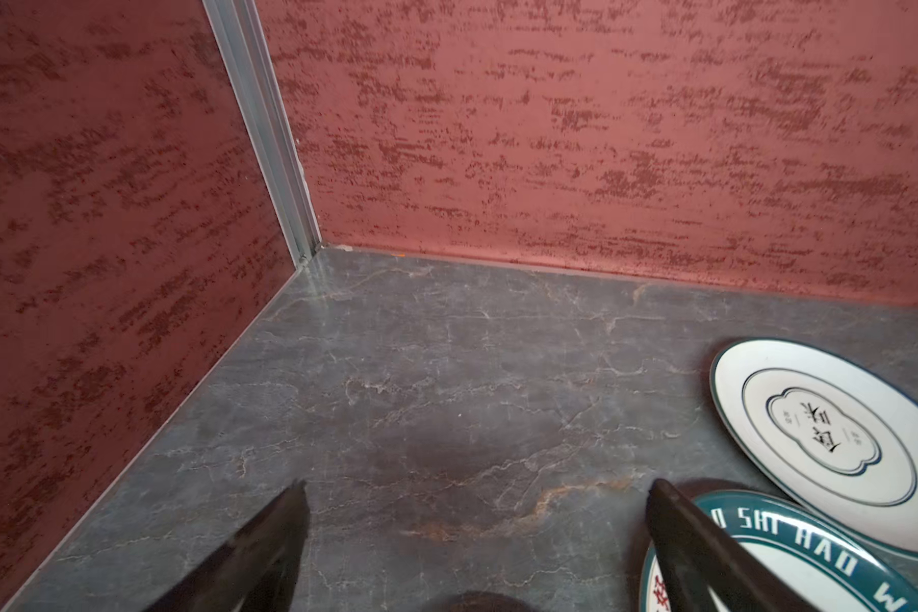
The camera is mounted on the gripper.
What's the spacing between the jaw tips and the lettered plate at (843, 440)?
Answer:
Roughly 36.8 cm
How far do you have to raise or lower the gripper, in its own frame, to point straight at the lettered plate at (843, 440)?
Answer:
Down by 13.7 cm
